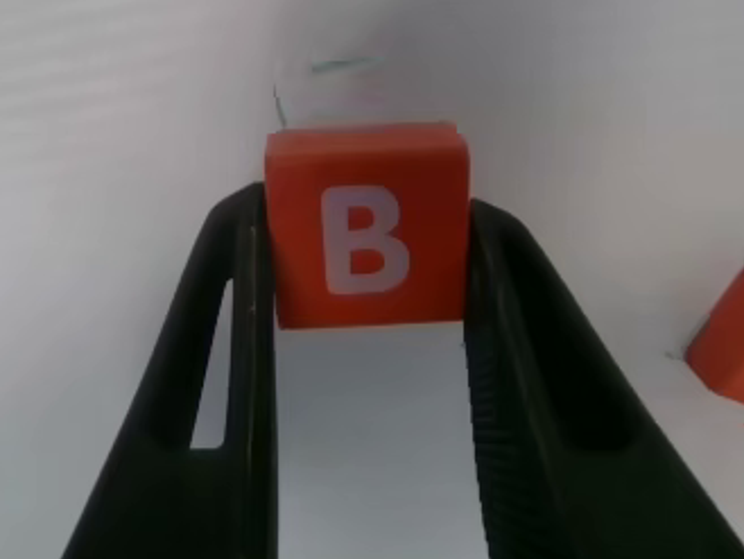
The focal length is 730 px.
[INFO] required jaw opening for the block at (369, 182): 1 in
